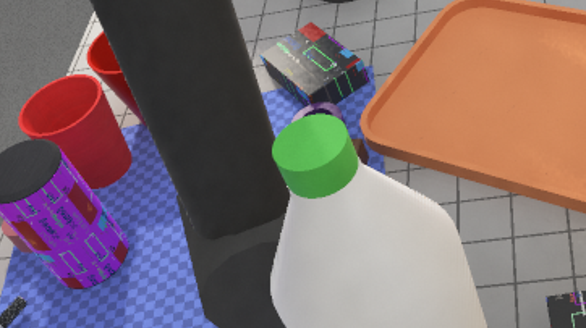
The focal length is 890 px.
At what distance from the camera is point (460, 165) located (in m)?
0.71

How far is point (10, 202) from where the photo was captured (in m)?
0.69

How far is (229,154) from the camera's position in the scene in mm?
484

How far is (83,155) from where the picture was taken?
0.82m

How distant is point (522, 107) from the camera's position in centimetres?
74.8

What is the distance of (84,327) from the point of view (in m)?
0.75

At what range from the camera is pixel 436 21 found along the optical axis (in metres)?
0.85
